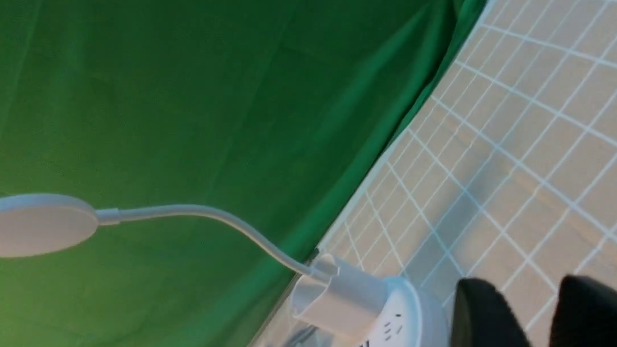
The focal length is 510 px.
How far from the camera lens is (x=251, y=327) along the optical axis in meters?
0.735

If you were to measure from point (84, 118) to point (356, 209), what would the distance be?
34.0 cm

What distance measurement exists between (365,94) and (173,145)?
0.242 metres

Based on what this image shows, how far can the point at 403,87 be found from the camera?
0.620m

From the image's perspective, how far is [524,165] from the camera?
0.409 meters

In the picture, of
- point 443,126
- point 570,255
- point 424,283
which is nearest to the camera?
point 570,255

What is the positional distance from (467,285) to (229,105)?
0.532 m

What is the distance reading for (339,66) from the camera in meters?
0.611

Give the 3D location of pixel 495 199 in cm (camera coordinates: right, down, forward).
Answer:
(15.3, 2.1, 41.9)

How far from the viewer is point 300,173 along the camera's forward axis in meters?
0.653

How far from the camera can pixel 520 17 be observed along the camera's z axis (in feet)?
1.697

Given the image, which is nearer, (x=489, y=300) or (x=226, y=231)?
(x=489, y=300)

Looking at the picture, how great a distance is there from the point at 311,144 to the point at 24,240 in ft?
1.160

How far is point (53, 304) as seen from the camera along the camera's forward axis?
0.701m

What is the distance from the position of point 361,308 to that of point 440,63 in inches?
12.53

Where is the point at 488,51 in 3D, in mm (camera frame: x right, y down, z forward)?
(189, -128, 540)

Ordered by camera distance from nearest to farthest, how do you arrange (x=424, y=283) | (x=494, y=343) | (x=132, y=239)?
(x=494, y=343)
(x=424, y=283)
(x=132, y=239)

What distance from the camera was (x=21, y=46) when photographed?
1.887 ft

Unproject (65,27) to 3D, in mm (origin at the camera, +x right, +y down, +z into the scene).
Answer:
(-264, -159, 572)

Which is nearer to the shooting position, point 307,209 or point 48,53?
point 48,53

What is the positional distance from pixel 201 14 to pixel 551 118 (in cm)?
37.9

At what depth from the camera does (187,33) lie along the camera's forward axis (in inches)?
22.99

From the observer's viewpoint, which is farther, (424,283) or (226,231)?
(226,231)
